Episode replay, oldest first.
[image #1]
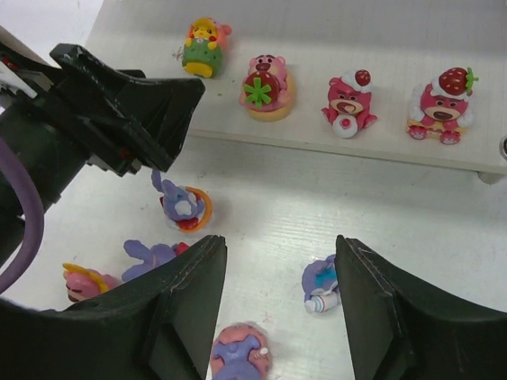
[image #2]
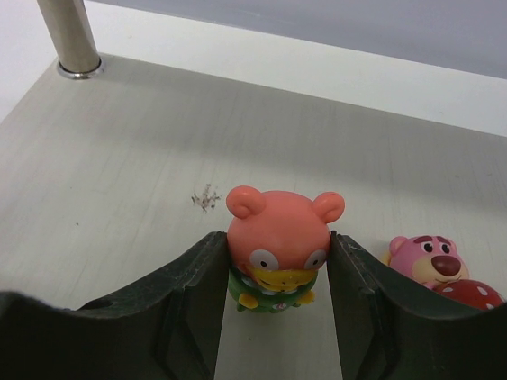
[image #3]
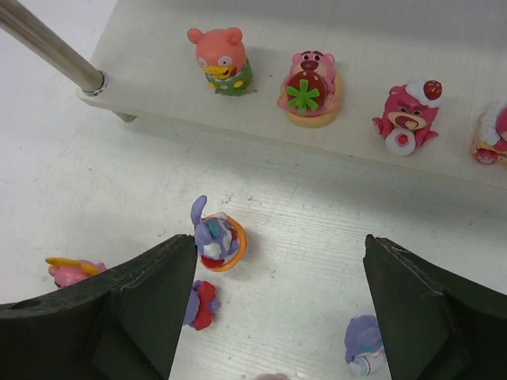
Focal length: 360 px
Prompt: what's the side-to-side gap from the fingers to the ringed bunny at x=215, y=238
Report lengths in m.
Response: 0.050m to the left

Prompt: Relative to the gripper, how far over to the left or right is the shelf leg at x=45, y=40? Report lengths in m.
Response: 0.197m to the left

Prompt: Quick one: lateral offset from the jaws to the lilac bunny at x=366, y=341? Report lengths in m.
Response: 0.069m to the right

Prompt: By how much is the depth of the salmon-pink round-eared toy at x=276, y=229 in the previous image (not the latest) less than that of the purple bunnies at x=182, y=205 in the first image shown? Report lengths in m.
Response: 0.205m

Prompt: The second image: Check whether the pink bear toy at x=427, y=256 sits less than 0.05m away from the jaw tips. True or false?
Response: False

